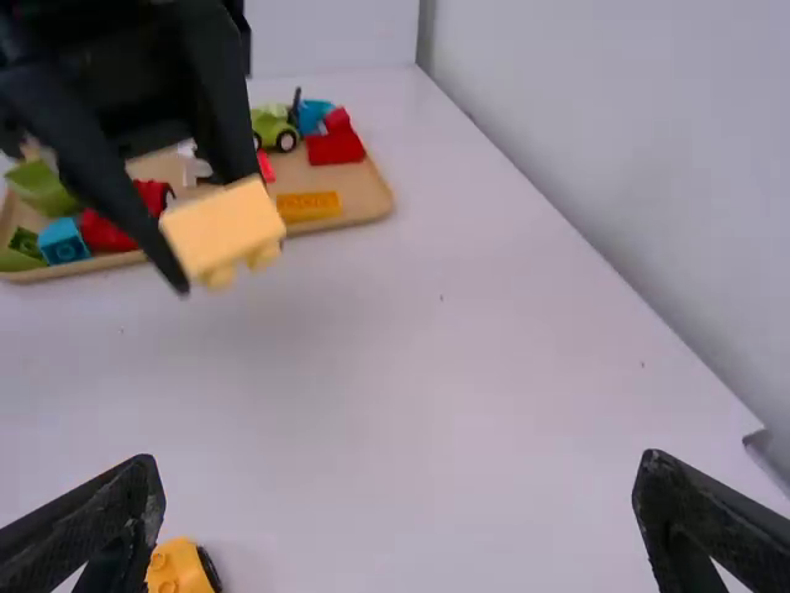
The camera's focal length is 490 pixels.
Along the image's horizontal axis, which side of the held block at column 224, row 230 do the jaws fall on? right
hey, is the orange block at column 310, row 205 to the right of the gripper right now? No
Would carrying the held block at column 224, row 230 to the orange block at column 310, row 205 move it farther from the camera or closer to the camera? farther
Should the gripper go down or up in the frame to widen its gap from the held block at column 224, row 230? down
